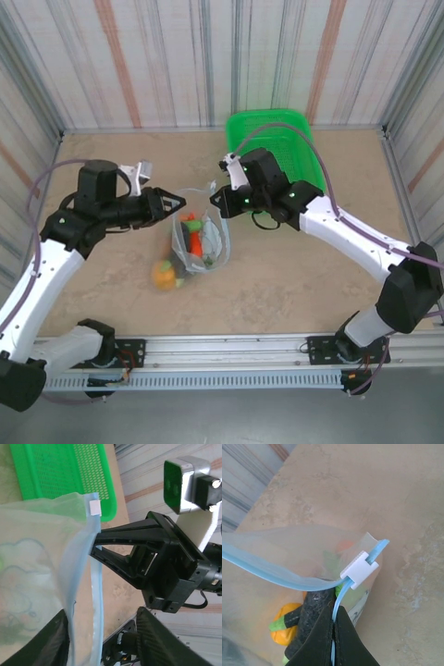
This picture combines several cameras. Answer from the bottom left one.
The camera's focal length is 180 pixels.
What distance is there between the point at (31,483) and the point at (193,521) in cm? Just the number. 26.8
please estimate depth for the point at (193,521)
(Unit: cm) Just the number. 17.1
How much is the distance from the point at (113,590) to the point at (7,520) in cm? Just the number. 38.7
